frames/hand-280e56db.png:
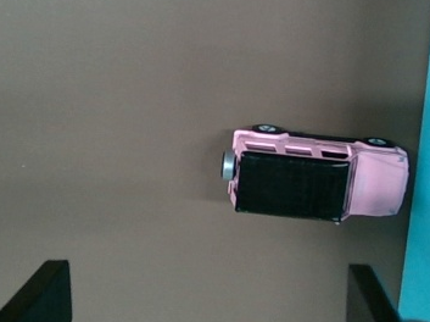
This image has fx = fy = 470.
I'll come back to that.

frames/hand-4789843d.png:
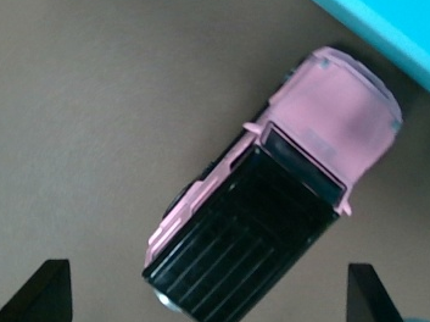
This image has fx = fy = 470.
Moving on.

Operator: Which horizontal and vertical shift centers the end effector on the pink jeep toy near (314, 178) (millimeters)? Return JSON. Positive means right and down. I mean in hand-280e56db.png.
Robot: {"right_mm": 53, "down_mm": -1}
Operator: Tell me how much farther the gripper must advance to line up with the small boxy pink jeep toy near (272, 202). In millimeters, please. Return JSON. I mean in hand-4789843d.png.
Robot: {"result_mm": 15}
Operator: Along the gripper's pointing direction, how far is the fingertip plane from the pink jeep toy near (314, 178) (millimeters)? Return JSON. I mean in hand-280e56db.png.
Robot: {"result_mm": 111}
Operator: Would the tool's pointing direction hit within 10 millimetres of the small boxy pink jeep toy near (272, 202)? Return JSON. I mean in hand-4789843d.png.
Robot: {"result": false}
